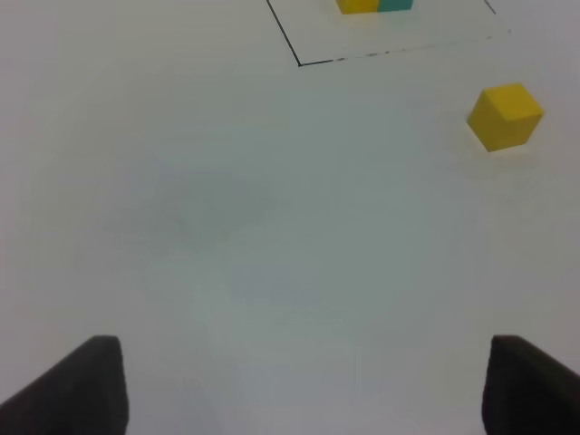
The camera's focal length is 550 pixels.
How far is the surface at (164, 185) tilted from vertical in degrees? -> 90
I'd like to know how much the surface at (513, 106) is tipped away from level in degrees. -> 7
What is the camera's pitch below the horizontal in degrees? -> 54
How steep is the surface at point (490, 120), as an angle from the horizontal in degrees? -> 90
